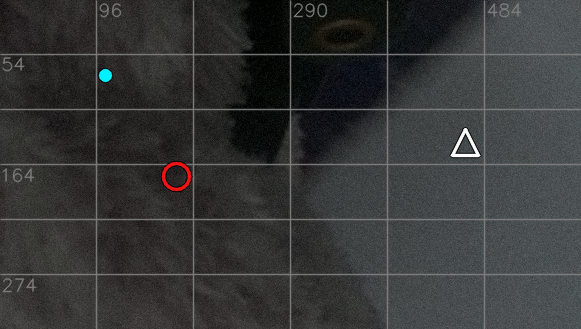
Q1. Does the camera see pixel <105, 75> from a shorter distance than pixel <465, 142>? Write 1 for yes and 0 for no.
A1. 1

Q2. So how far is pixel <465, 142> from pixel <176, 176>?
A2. 0.082m

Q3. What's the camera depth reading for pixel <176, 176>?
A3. It's roughly 0.068m from the lens.

